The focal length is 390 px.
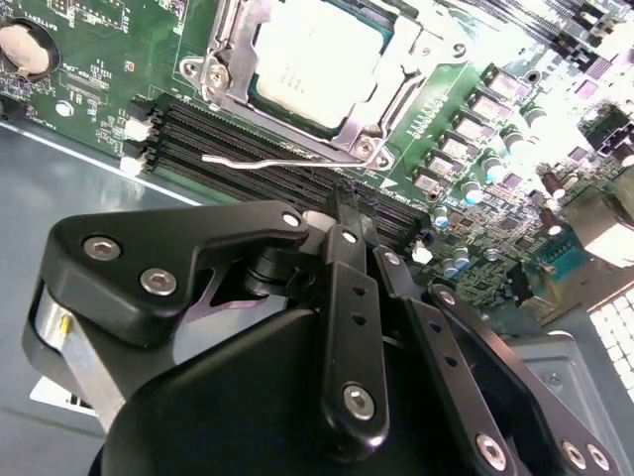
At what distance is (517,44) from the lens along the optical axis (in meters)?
0.146

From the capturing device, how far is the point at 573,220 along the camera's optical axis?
7.20 inches

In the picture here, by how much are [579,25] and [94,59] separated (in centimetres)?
19.0

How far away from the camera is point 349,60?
150mm

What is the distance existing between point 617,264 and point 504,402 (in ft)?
0.402

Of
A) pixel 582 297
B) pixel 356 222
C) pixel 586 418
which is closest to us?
pixel 356 222

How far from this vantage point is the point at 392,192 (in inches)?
7.73

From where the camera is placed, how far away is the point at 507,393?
0.303 feet

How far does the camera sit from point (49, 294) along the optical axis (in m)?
0.070

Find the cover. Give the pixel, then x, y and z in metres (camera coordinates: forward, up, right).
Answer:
[401, 80], at (0.155, 0.061, 0.034)

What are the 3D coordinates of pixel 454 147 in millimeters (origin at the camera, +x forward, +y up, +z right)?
(169, 38, 60)

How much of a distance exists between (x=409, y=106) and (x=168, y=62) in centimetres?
10.4

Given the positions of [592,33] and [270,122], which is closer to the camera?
[592,33]

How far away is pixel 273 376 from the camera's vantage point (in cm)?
6.8

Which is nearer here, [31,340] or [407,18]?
[31,340]

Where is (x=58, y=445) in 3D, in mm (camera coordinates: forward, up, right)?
(117, -63, -77)

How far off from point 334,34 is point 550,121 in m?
0.092

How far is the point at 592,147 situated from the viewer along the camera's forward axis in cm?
16.9
